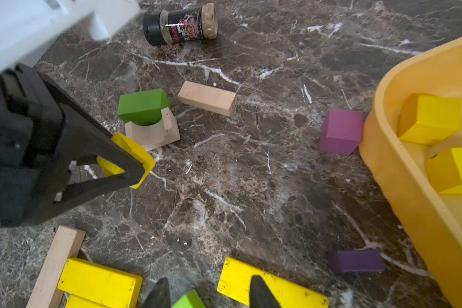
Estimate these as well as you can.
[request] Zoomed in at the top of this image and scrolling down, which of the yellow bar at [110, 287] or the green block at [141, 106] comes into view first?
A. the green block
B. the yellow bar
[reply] A
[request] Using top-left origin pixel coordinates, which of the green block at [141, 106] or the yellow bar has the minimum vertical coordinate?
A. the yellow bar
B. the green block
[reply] B
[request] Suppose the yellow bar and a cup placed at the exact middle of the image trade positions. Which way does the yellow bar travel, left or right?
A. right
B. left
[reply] A
